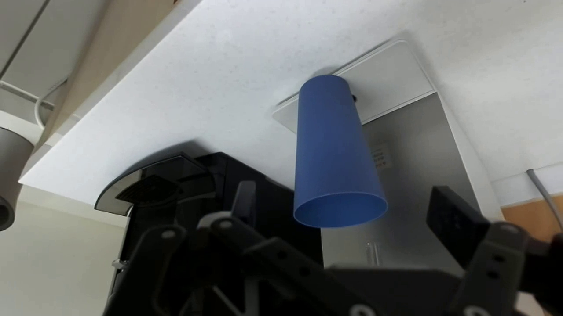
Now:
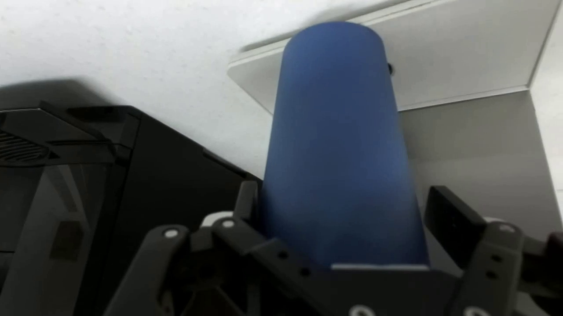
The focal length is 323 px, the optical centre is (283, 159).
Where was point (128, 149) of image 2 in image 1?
[222, 179]
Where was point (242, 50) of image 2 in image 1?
[277, 104]
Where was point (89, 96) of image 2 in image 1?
[199, 149]
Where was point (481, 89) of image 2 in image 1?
[411, 97]
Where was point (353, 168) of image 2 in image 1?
[327, 135]
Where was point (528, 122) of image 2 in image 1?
[440, 108]
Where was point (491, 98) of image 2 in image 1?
[420, 101]
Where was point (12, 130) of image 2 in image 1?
[162, 174]
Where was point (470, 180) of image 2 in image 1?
[415, 147]
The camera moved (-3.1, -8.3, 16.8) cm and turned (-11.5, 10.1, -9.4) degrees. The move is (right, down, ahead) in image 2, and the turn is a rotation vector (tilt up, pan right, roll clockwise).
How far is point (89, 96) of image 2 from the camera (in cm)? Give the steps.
Match in image 1: (199, 149)
Lens distortion: small
Corrected for the turn = (199, 149) rotated by (11.5, -10.1, 9.4) degrees = (139, 60)
Parallax in x = 139 - 89 = 50 px
Pixels from centre = 139 - 283 = -144 px
Depth = (focal length * move right - pixels from centre * move ahead) / parallax = (323 * (-3.1) - (-144) * 16.8) / 50 = (-1001.3 - (-2419.2)) / 50 = 1417.9 / 50 = 28.4 cm
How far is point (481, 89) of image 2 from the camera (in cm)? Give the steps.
Match in image 1: (411, 97)
Lens distortion: small
Corrected for the turn = (411, 97) rotated by (11.5, -10.1, 9.4) degrees = (367, 50)
Parallax in x = 367 - 481 = -114 px
Pixels from centre = 367 - 283 = 84 px
Depth = (focal length * move right - pixels from centre * move ahead) / parallax = (323 * (-3.1) - 84 * 16.8) / (-114) = (-1001.3 - 1411.2) / (-114) = -2412.5 / (-114) = 21.2 cm
